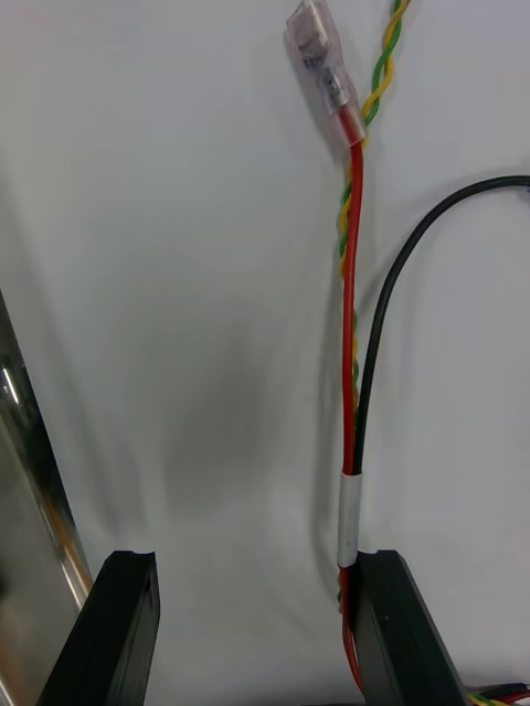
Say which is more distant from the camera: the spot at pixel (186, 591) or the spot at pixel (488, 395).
spot at pixel (186, 591)
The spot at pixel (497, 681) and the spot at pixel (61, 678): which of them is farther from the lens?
spot at pixel (497, 681)
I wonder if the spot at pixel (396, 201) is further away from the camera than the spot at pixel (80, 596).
no
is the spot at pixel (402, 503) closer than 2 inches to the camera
no
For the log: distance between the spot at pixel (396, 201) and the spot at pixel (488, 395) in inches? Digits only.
1.9
